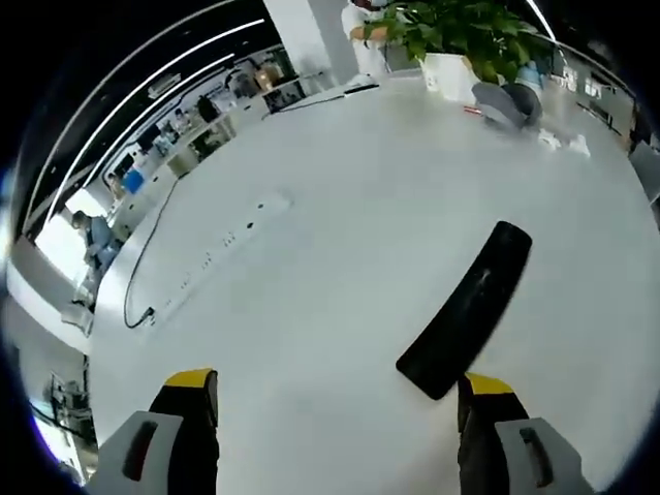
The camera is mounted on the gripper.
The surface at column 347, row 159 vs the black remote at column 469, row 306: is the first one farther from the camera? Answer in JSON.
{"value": true}
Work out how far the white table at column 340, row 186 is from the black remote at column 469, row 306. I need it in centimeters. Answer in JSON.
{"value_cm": 19}
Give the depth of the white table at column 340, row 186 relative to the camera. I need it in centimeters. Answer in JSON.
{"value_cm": 26}
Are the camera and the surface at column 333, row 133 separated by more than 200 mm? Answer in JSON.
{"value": true}
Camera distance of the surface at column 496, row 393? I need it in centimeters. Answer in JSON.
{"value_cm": 6}
